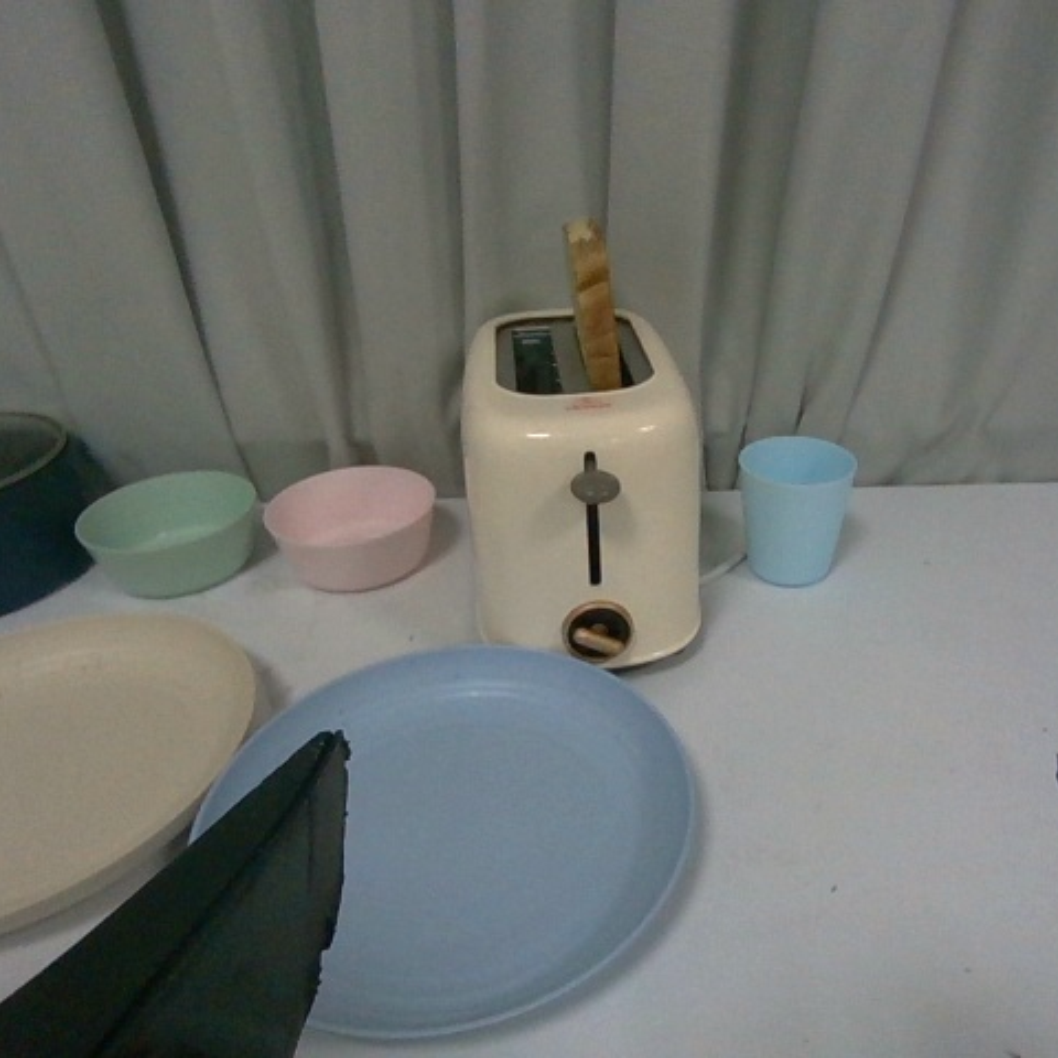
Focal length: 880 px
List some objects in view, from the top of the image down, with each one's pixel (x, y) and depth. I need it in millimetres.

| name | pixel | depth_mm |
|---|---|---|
| bread slice | [596, 322] | 486 |
| light blue cup | [796, 492] | 534 |
| cream toaster | [585, 501] | 425 |
| pink bowl | [369, 527] | 633 |
| green bowl | [175, 534] | 631 |
| blue plate | [516, 818] | 407 |

